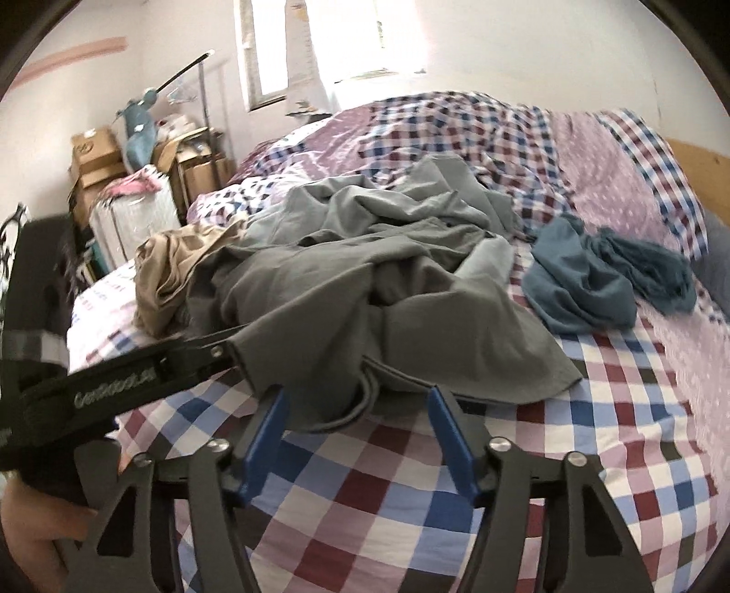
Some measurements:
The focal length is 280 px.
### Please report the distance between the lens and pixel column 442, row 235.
about 13.8 in

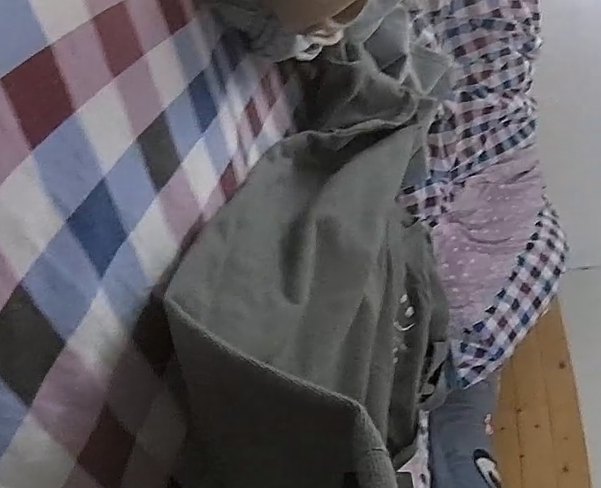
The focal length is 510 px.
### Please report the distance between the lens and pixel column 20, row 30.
about 5.0 in

